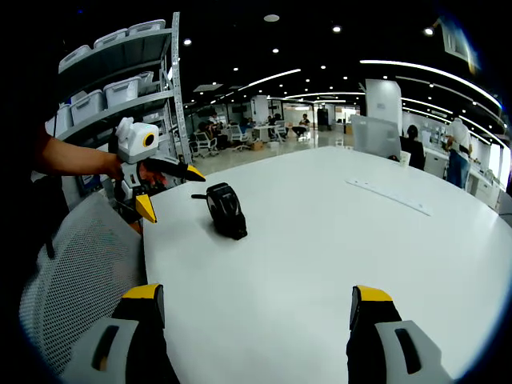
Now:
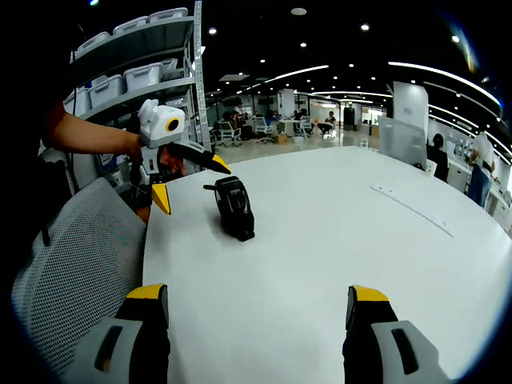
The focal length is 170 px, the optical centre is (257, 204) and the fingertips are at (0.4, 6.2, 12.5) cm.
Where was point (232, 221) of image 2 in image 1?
[226, 222]
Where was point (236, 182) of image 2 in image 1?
[226, 188]
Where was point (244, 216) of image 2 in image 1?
[236, 217]
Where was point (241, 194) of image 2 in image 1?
[232, 198]
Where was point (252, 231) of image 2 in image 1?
[245, 230]
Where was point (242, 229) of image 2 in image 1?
[235, 228]
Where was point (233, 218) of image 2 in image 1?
[226, 220]
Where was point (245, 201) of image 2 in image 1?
[236, 203]
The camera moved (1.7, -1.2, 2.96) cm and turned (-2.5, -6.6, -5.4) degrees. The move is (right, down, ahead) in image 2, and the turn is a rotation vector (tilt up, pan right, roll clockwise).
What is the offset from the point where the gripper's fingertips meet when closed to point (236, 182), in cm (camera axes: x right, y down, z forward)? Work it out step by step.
Match in image 1: (226, 188)
Lens distortion: small
With the camera's turn undone = (226, 188) rotated by (2.5, 6.6, 5.4) degrees = (248, 179)
Shift in x = 248 - 236 = 12 px
Pixels from centre = 248 - 257 = -9 px
Depth = (focal length × move right - pixels from centre × move ahead) / shift = (170 × 1.7 - (-9) × 2.96) / 12 = (289 - (-26.64)) / 12 = 315.64 / 12 = 26.3 cm
Right of the camera = (x - centre x) × depth / focal length = (236 - 257) × 26.3 / 170 = -3.2 cm
Down from the camera = (y - centre y) × depth / focal length = (182 - 204) × 26.3 / 170 = -3.4 cm
From the fingertips = (right, down, depth) - fingertips = (-3.2, -3.4, 26.3) - (0.4, 6.2, 12.5) = (-3.6, -9.6, 13.8) cm
Would closing now pinch that exact spot? no
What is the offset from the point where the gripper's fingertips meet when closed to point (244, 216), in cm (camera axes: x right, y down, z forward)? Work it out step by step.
Match in image 1: (236, 217)
Lens distortion: small
With the camera's turn undone = (236, 217) rotated by (2.5, 6.6, 5.4) degrees = (255, 208)
Shift in x = 255 - 244 = 11 px
Pixels from centre = 255 - 257 = -2 px
Depth = (focal length × move right - pixels from centre × move ahead) / shift = (170 × 1.7 - (-2) × 2.96) / 11 = (289 - (-5.92)) / 11 = 294.92 / 11 = 26.8 cm
Right of the camera = (x - centre x) × depth / focal length = (244 - 257) × 26.8 / 170 = -2.0 cm
Down from the camera = (y - centre y) × depth / focal length = (216 - 204) × 26.8 / 170 = 1.9 cm
From the fingertips = (right, down, depth) - fingertips = (-2.0, 1.9, 26.8) - (0.4, 6.2, 12.5) = (-2.4, -4.3, 14.3) cm
Would closing now pinch that exact spot? no
